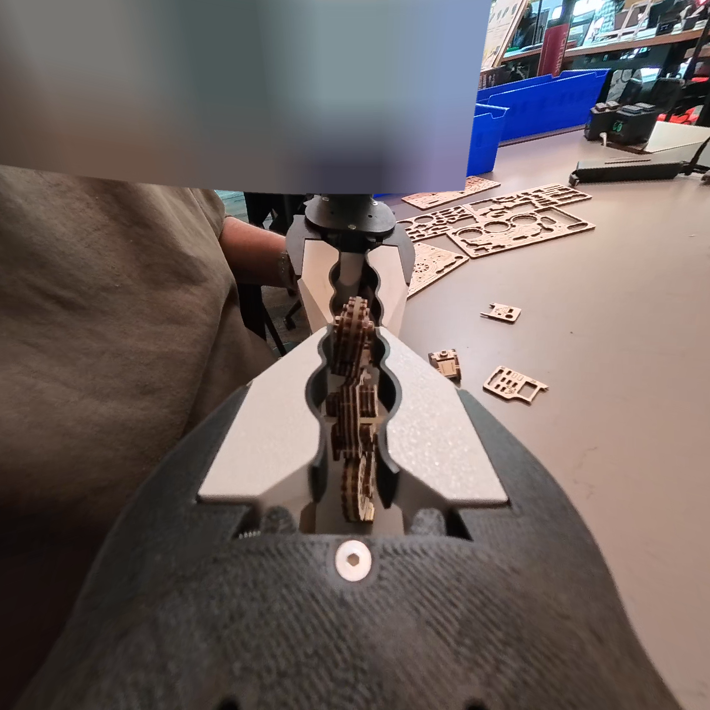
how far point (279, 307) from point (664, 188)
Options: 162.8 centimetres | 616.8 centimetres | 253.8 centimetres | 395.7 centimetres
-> 162.8 centimetres
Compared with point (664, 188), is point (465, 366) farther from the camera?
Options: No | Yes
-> No
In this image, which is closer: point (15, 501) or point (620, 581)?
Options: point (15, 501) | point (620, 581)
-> point (15, 501)
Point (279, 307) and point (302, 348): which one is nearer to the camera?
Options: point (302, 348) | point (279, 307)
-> point (302, 348)
